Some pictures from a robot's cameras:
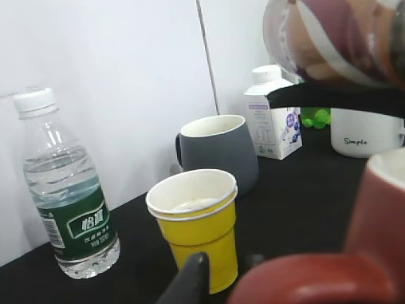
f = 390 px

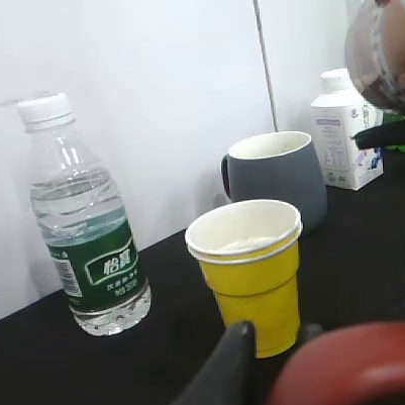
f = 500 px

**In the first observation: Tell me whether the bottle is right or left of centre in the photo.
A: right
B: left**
B: left

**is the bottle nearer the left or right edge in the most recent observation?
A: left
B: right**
A: left

